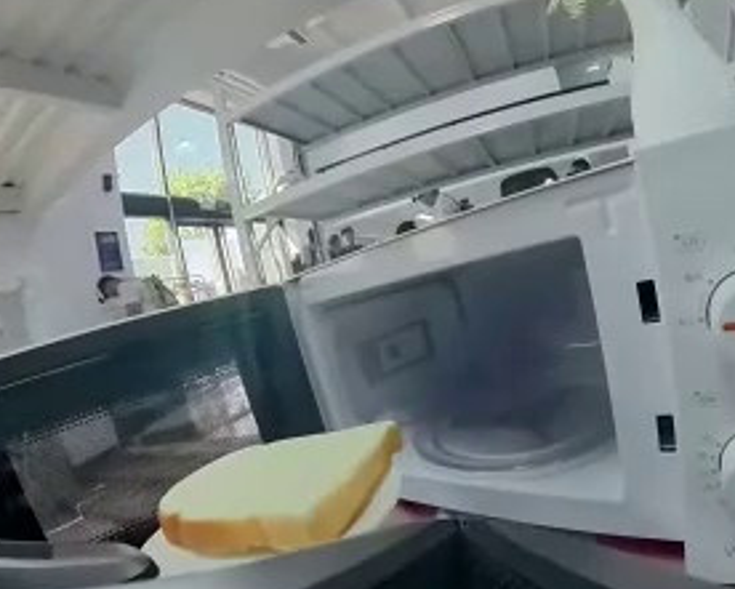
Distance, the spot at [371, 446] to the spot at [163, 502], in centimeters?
Just about 12.2 centimeters.

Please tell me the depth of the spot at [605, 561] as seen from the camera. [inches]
Around 2.6 inches.

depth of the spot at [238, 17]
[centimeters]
That's 217.4 centimeters.

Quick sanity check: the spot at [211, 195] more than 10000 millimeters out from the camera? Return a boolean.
false

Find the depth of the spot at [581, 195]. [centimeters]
The camera is 19.7 centimeters from the spot at [581, 195].

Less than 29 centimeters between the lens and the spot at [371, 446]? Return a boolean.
true

